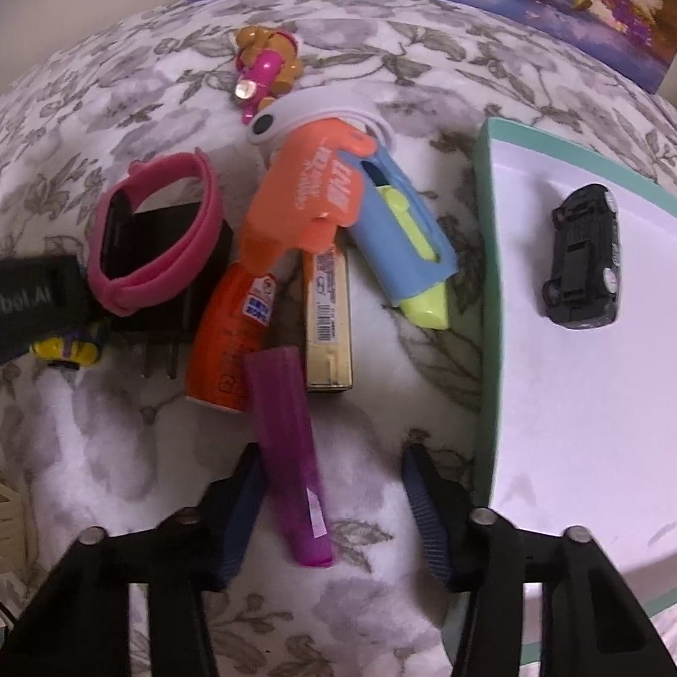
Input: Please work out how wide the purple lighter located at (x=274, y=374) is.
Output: 2 cm
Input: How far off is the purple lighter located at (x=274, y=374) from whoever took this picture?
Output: 11 cm
